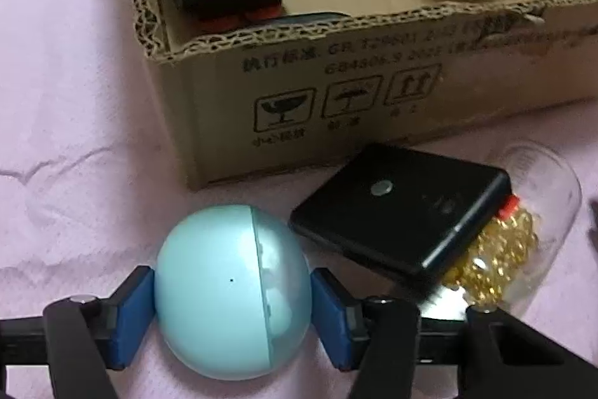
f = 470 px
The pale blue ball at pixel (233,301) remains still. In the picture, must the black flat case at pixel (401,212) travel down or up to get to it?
down
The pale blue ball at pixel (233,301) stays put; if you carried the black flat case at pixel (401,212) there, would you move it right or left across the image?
left
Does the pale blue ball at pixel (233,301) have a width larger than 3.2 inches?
nope
